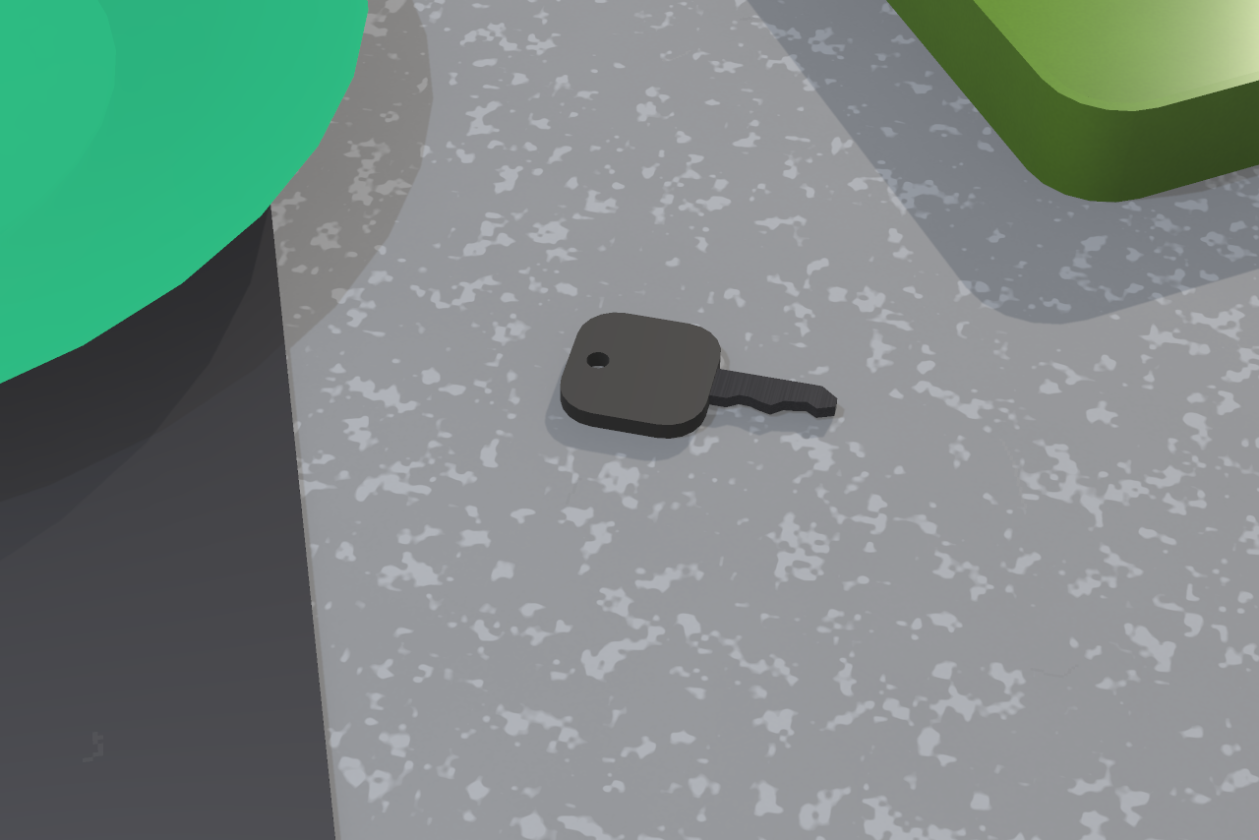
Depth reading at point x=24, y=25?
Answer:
Approximately 47.8 cm
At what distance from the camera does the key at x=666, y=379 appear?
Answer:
Approximately 41.2 cm
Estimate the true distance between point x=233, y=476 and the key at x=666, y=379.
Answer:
Approximately 7.5 cm
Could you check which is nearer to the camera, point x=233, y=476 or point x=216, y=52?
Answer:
Point x=233, y=476
